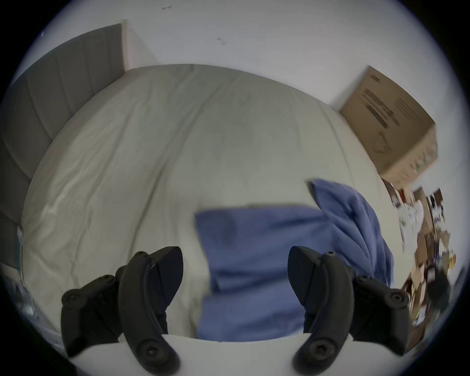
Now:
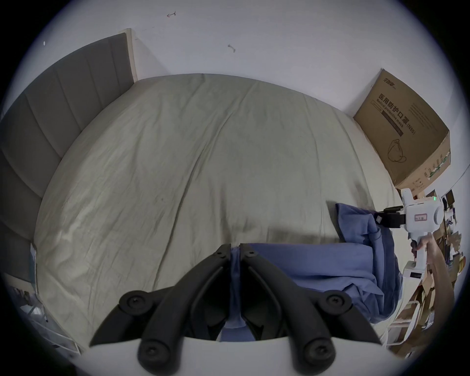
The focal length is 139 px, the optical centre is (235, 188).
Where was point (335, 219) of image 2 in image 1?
[314, 196]
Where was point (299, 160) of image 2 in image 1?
[279, 139]
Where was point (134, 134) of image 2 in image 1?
[124, 114]
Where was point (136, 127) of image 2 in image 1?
[126, 108]
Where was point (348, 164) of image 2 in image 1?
[329, 149]
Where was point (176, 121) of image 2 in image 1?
[164, 103]
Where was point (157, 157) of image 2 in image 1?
[143, 132]
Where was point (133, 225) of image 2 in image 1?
[115, 191]
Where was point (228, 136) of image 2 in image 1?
[211, 116]
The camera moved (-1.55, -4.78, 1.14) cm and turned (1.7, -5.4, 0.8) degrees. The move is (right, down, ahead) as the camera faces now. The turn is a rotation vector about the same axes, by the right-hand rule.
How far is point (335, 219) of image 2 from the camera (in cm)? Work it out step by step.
In image 1: (314, 196)
Lens distortion: too large to triangulate
Estimated depth ≈ 24.4 cm
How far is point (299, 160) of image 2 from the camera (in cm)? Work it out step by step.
In image 1: (279, 139)
Lens distortion: too large to triangulate
Estimated depth ≈ 31.1 cm
